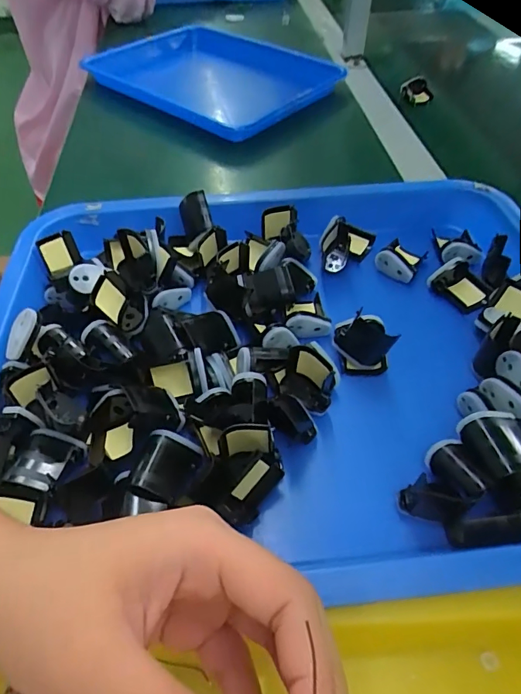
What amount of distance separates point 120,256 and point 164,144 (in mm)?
333

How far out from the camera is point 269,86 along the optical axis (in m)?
0.705

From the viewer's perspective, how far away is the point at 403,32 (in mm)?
783

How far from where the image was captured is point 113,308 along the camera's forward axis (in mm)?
335

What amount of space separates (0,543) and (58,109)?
119.5cm

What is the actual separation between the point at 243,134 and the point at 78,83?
0.661m

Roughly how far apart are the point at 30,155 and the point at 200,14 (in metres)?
0.612

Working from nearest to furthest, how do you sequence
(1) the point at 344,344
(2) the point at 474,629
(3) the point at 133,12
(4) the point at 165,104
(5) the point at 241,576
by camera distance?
1. (5) the point at 241,576
2. (2) the point at 474,629
3. (1) the point at 344,344
4. (4) the point at 165,104
5. (3) the point at 133,12

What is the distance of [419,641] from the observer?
21.0 centimetres

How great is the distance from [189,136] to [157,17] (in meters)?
0.575

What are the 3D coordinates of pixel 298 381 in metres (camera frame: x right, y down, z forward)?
(0.026, 0.023, 0.303)

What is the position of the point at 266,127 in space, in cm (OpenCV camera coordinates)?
(0.7, -28.4, 57.6)

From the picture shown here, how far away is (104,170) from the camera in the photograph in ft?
2.235

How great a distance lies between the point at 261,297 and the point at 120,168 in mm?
463

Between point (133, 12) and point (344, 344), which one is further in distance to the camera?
point (133, 12)

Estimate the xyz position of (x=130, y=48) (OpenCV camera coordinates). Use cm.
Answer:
(-19.9, -45.8, 68.1)

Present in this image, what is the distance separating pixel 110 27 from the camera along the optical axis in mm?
913

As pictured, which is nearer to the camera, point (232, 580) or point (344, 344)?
point (232, 580)

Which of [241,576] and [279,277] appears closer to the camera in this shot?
[241,576]

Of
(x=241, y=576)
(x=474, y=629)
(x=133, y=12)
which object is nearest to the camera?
(x=241, y=576)

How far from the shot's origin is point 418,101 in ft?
2.144

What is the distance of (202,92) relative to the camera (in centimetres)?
74.6

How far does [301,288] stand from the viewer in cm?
37.2
